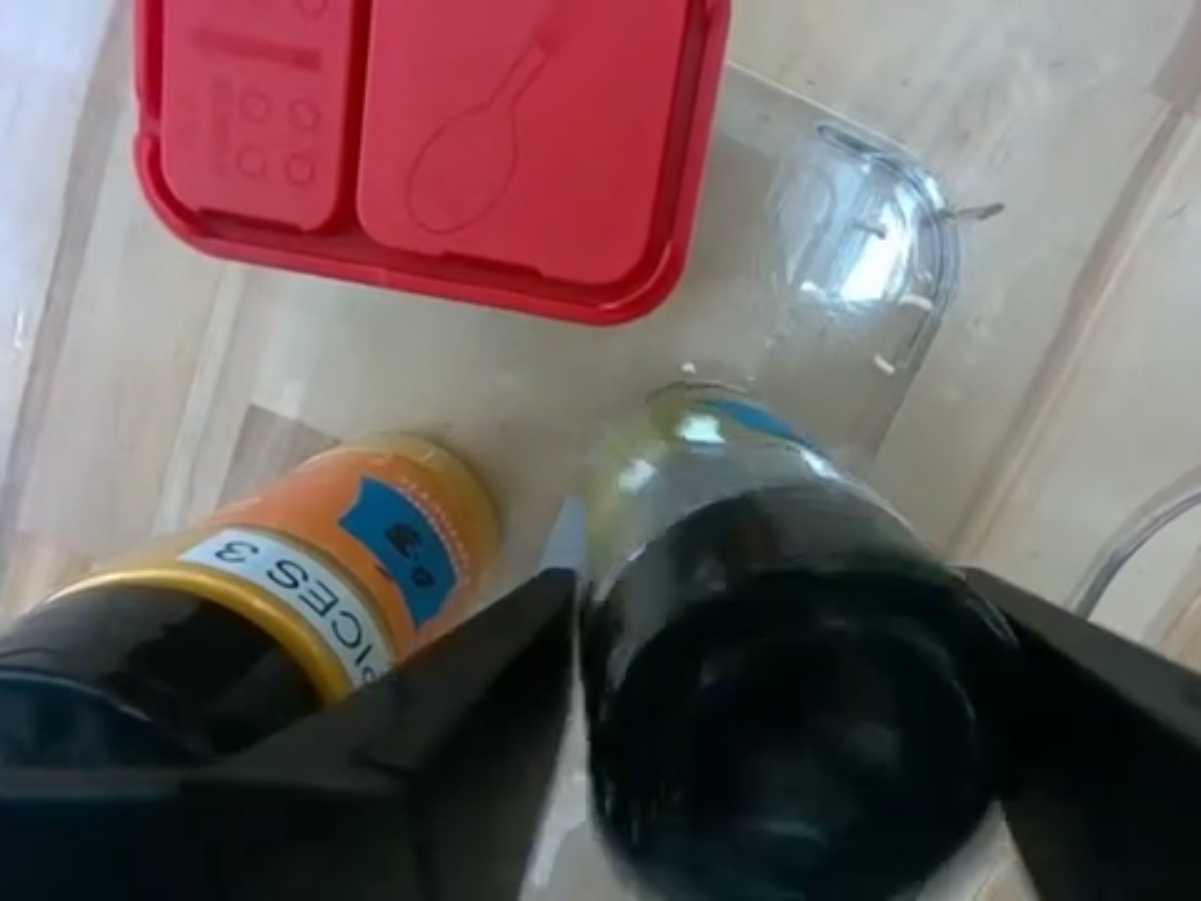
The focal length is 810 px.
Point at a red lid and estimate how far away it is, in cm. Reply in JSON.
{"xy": [444, 148], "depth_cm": 9.2}
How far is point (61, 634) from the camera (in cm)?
8.6
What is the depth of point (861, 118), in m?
0.171
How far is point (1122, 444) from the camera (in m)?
0.189
